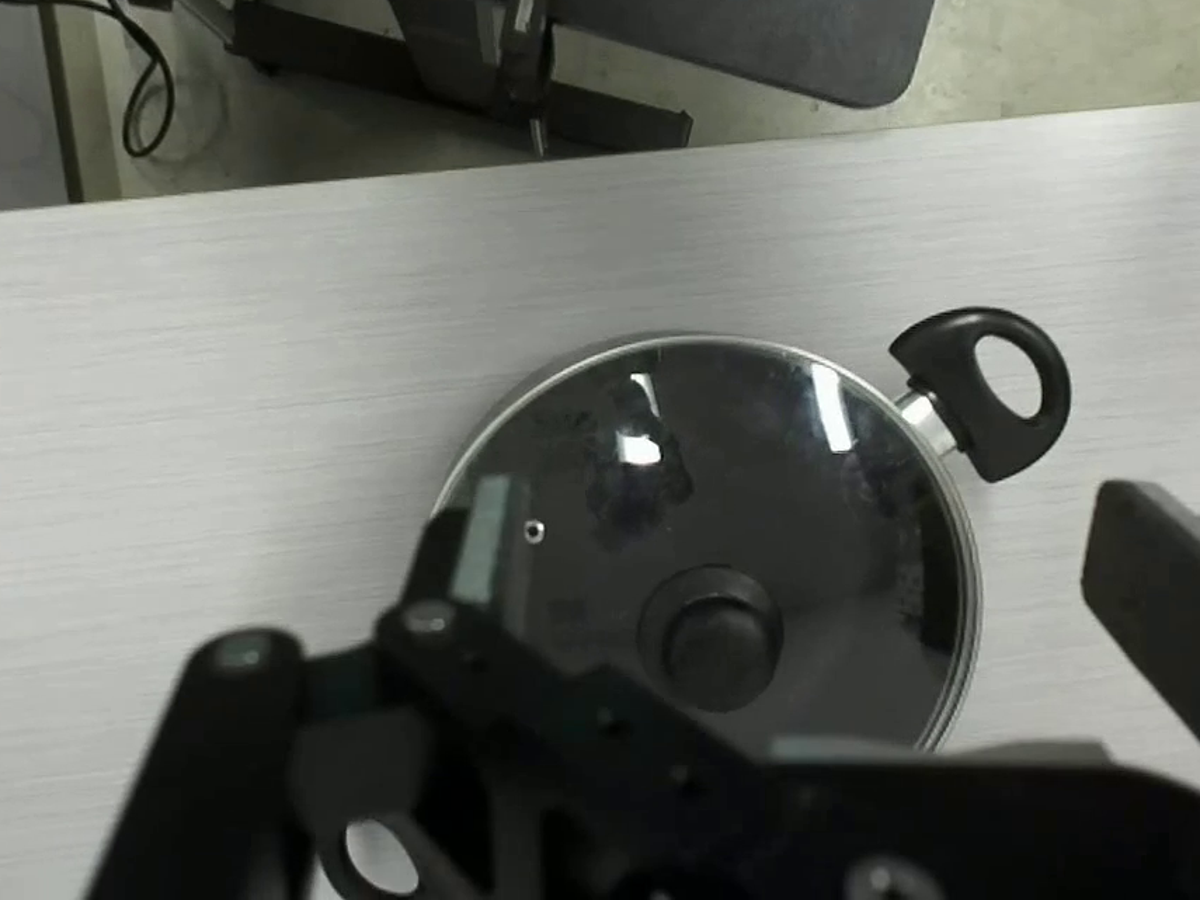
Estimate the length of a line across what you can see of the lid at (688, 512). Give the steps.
Real size ≈ 23.0 cm
Edge pixels: (489, 425), (972, 637)
Size in pixels = √((972 − 489)² + (637 − 425)²) = 527 px
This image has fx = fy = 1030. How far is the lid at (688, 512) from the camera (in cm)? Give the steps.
Distance from the camera = focal length × real size / size in pixels = 1030 × 23.0 / 527 = 45.0 cm
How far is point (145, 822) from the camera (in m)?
0.086
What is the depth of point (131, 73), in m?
1.317
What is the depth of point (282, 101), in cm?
133.2
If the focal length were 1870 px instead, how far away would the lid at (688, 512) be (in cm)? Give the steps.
Distance from the camera = focal length × real size / size in pixels = 1870 × 23.0 / 527 = 81.6 cm
